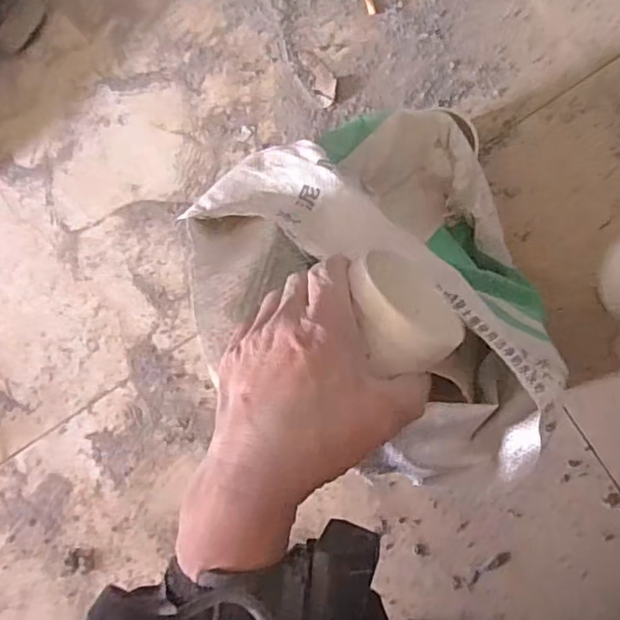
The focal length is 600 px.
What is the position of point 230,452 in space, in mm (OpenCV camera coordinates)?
(-37, 69, 300)

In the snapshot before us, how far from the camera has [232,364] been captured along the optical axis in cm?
34.3

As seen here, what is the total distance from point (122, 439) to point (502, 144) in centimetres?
55.9

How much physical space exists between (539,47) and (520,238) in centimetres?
21.6

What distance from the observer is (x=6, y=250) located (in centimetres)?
80.2

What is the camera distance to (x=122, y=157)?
30.20 inches

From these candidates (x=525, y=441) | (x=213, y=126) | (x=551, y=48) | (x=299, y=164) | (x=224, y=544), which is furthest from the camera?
(x=213, y=126)

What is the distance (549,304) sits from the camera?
640 mm

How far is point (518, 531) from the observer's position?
2.040 feet

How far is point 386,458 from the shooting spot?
429mm

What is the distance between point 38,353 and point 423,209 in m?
0.502

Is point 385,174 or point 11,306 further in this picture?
point 11,306

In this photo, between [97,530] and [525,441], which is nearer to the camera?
[525,441]

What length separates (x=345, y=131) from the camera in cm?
56.3

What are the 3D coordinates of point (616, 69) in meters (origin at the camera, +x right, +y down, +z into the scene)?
(0.338, -0.264, 0.626)

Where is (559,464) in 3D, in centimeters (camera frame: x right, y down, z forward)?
(26.5, 16.3, 61.5)

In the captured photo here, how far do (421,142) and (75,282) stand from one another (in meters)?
0.461

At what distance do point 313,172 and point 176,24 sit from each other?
1.225 ft

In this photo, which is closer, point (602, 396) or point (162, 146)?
point (602, 396)

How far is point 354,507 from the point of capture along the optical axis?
67.4 centimetres

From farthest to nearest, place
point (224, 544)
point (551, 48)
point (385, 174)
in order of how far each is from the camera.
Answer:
point (551, 48)
point (385, 174)
point (224, 544)

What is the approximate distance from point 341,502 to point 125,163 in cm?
47.9

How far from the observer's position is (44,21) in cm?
80.3
